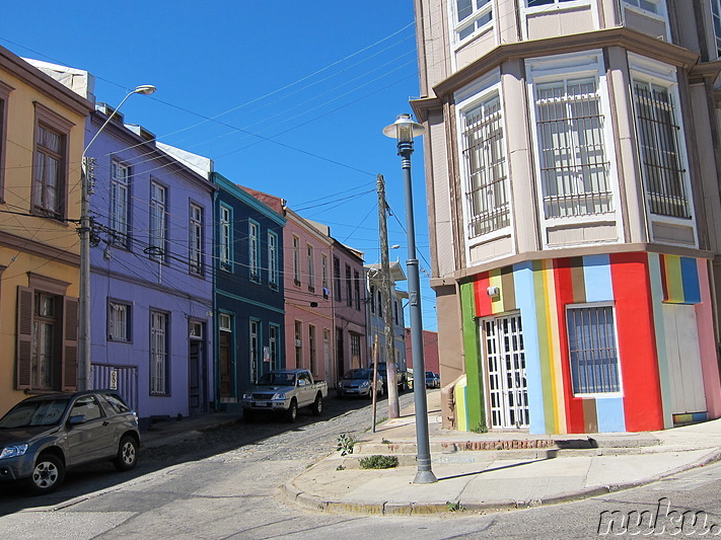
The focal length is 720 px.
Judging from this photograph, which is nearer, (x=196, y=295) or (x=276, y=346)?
(x=196, y=295)

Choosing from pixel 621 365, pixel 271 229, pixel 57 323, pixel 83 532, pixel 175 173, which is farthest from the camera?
pixel 271 229

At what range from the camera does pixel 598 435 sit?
1254 cm

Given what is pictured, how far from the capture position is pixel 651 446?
11.3 meters

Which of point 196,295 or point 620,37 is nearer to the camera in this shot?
point 620,37

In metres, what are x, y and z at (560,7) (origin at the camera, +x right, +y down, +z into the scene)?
(3.94, -5.17, 14.19)

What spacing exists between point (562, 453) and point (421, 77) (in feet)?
30.5

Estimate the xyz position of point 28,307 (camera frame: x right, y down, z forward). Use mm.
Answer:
(-7759, 878, 17115)

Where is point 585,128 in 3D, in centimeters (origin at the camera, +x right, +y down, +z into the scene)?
(439, -277, 1403)

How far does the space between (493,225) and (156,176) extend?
40.7 feet

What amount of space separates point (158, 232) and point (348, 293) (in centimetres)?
1961

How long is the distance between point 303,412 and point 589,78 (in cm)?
1596

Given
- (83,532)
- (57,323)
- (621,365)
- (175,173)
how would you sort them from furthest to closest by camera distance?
(175,173), (57,323), (621,365), (83,532)

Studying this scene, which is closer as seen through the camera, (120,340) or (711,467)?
(711,467)

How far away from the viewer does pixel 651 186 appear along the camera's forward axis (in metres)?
14.1

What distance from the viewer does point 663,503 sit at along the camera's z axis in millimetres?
7469

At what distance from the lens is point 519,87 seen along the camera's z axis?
14057 mm

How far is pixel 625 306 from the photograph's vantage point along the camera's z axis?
517 inches

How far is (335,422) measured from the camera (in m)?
21.3

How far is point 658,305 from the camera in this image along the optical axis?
1323cm

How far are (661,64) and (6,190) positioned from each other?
14546mm

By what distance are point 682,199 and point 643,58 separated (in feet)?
9.59

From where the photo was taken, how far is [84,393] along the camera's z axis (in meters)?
13.2
